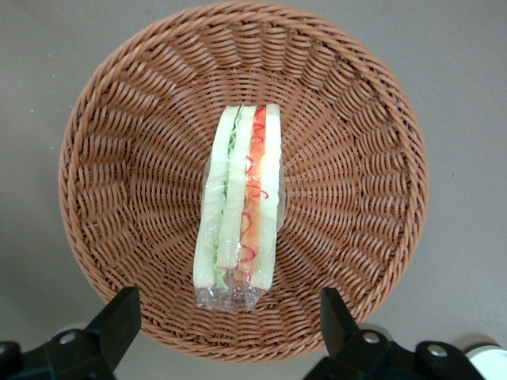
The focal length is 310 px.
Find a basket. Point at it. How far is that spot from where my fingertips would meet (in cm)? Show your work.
Where the fingertips would meet: pixel (232, 292), depth ~ 16.3 cm
Basket: pixel (142, 119), depth ~ 26.9 cm
Forward = object depth - fingertip depth = 26.9 - 16.3 = 10.6 cm
Right of the fingertips ~ -8.7 cm
Down from the fingertips ~ -11.8 cm
Distance = sqrt(forward**2 + right**2 + down**2) = sqrt(10.6**2 + (-8.7)**2 + (-11.8)**2) = 18.1 cm
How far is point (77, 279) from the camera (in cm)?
31.2
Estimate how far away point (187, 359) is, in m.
0.33
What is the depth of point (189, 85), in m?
0.27
